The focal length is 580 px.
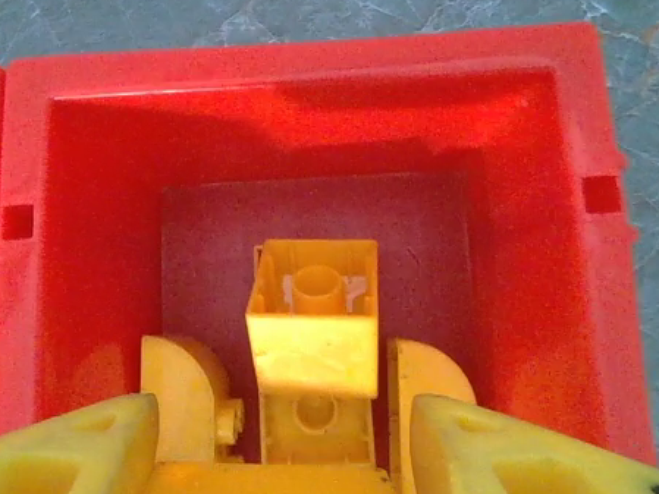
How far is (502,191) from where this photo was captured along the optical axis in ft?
0.493

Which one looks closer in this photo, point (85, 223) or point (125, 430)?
point (125, 430)

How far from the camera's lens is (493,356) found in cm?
16.7

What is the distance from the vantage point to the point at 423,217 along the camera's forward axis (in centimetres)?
18.5

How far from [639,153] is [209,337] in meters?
0.150

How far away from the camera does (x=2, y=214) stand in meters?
0.107

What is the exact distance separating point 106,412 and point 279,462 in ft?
0.305

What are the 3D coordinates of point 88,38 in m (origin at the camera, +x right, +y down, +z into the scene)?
(-0.086, -0.075, 0.195)

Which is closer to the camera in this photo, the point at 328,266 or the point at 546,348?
the point at 546,348

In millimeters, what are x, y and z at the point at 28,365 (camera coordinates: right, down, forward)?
(-56, 22, 104)

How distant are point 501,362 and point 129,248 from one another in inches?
4.15

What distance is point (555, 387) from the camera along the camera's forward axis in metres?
0.124

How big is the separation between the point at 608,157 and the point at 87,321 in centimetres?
11.1

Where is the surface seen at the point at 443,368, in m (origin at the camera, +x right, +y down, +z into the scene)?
(0.029, 0.031, 0.150)

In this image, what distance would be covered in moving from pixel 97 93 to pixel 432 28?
12.6cm

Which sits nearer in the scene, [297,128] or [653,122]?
[297,128]

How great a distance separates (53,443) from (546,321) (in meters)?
0.098

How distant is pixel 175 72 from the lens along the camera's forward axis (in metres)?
0.111

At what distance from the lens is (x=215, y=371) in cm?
15.8

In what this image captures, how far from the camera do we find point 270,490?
8.2cm

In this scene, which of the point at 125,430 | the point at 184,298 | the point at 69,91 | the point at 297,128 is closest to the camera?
the point at 125,430

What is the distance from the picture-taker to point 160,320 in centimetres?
18.0

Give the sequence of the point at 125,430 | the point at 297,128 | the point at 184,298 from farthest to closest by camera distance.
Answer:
the point at 184,298 → the point at 297,128 → the point at 125,430
